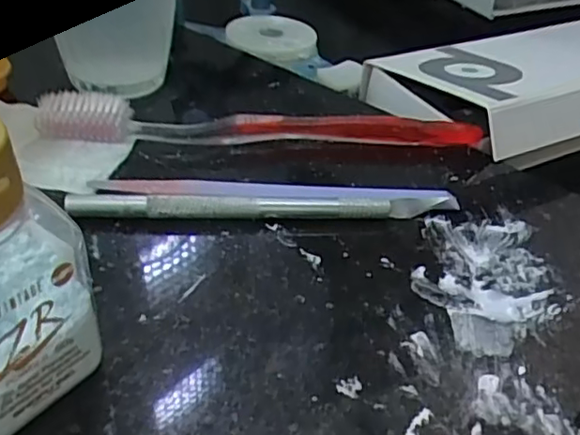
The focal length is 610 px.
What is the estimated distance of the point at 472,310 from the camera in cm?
19.6

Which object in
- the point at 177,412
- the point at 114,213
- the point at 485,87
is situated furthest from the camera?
the point at 485,87

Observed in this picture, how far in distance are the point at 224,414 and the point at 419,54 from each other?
0.241 metres

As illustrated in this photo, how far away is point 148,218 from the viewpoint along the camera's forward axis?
217 mm

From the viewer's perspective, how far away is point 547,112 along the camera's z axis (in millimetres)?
279

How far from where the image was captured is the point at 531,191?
0.255 meters

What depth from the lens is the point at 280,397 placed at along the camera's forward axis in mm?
165

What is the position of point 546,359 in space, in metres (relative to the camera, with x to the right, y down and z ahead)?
(0.077, 0.043, 0.184)

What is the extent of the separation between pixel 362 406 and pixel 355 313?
3.3 centimetres

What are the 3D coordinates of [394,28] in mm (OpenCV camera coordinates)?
(89, -161, 522)

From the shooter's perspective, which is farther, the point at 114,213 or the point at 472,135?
the point at 472,135

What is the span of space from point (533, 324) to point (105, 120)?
0.177 m

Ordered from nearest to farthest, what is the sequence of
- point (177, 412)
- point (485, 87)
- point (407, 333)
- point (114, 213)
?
point (177, 412) < point (407, 333) < point (114, 213) < point (485, 87)

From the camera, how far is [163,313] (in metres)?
0.185

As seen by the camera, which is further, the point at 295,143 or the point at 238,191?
the point at 295,143

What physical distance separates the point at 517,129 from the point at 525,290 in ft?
0.304

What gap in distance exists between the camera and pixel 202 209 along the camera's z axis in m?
0.218

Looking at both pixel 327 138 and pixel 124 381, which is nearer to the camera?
pixel 124 381

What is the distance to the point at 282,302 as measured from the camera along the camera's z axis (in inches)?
7.57

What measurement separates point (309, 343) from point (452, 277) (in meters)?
0.059

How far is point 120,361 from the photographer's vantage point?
0.557 feet

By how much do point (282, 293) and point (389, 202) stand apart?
2.32 inches

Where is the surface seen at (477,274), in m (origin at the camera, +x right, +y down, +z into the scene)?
(0.064, 0.019, 0.210)
